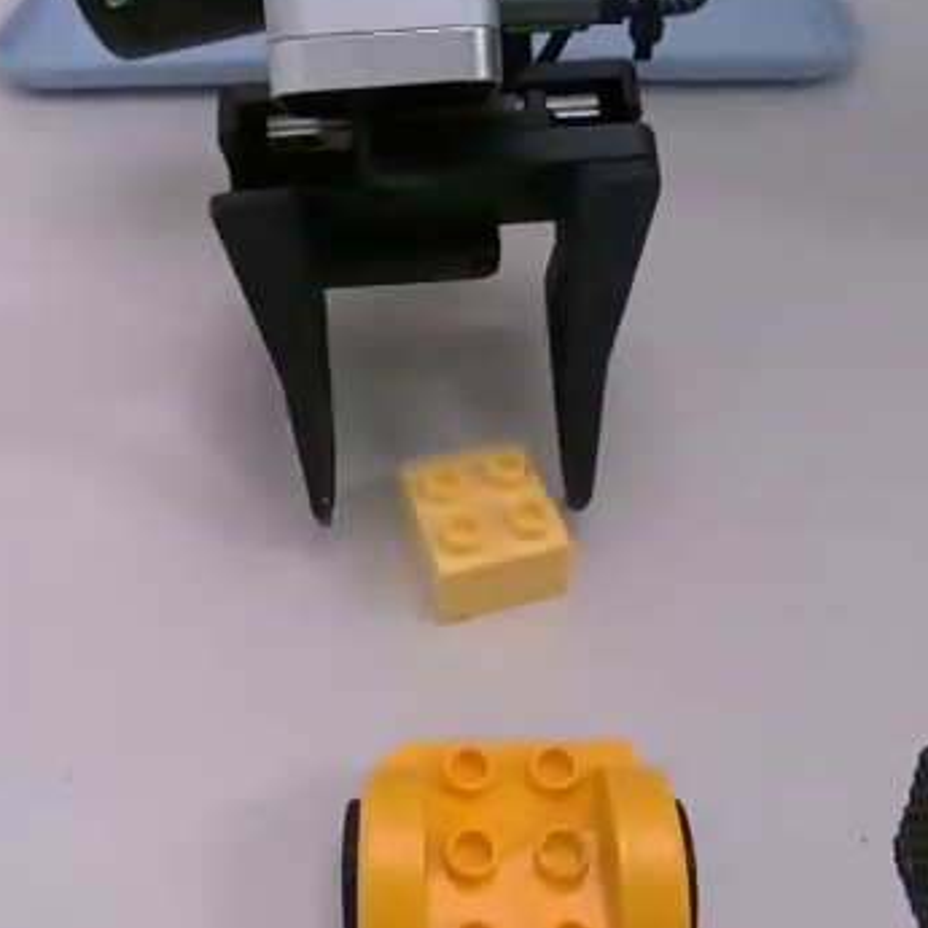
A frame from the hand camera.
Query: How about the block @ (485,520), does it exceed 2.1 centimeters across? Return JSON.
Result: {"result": true}
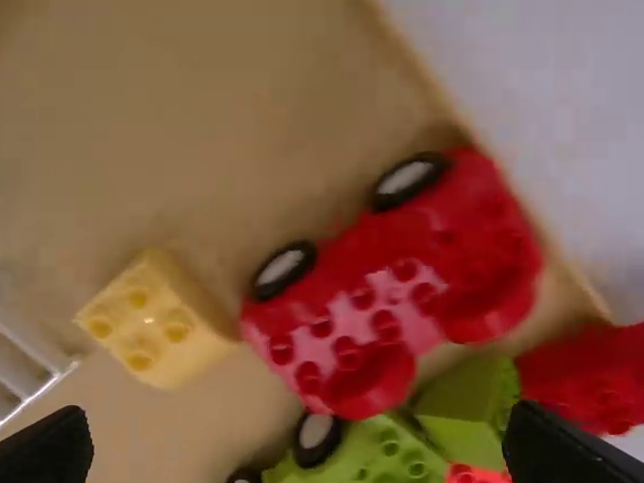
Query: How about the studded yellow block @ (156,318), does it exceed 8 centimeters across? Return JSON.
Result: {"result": false}
